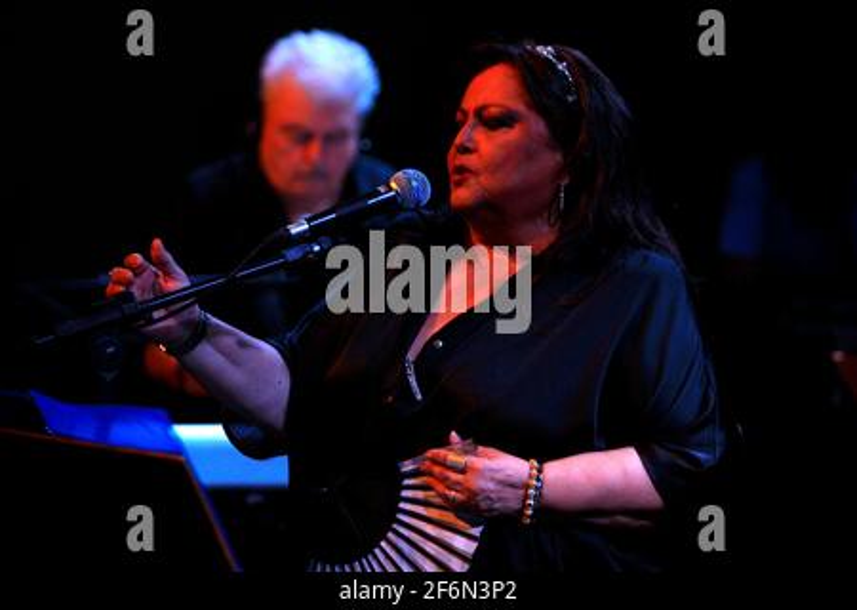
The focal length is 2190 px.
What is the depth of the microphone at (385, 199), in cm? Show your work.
Edge pixels: (282, 231), (432, 188)
Real size across the line of sight ~ 29.9 cm
Size in pixels = sqrt((432 - 282)**2 + (231 - 188)**2) = 156 px
Distance from the camera = focal length * real size / size in pixels = 2190 * 29.9 / 156 = 419.8 cm
